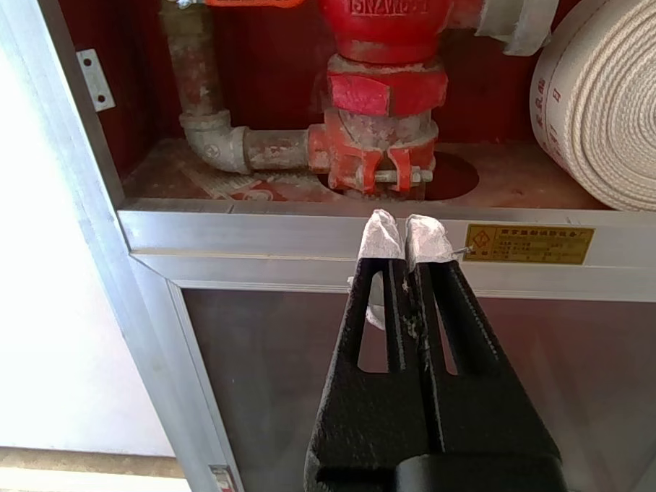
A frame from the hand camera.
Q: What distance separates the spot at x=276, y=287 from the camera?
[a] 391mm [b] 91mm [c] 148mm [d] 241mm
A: a
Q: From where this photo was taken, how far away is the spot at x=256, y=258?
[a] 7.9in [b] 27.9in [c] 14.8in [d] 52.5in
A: c
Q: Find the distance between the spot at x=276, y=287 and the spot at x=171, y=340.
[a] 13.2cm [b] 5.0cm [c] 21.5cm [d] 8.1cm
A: a
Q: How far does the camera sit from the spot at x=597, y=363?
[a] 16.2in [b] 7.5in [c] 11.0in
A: a
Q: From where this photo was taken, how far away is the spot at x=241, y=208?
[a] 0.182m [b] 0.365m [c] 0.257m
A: b
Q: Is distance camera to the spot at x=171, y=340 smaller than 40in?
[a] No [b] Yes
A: b
